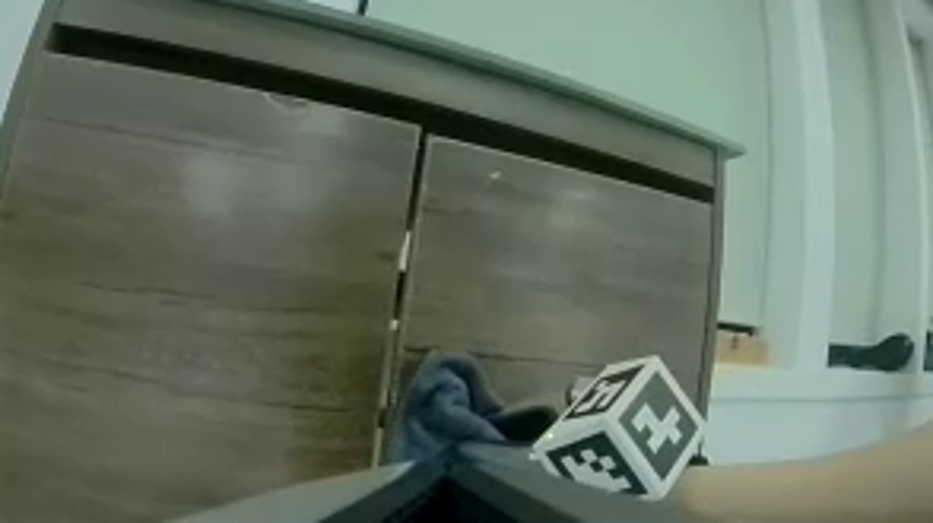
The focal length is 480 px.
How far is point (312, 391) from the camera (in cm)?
39.5
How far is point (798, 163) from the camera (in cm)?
142.7
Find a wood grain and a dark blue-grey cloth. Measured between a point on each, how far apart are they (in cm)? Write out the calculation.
Wood grain: at (185, 324), depth ≈ 36.8 cm
Dark blue-grey cloth: at (452, 410), depth ≈ 39.9 cm
Difference across the image ≈ 23.6 cm
Depth difference = 39.9 - 36.8 = 3.1 cm
Straight-line distance = sqrt(difference across the image^2 + depth difference^2) = sqrt(23.6^2 + 3.1^2) = 23.8 cm
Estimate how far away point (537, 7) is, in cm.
130.9
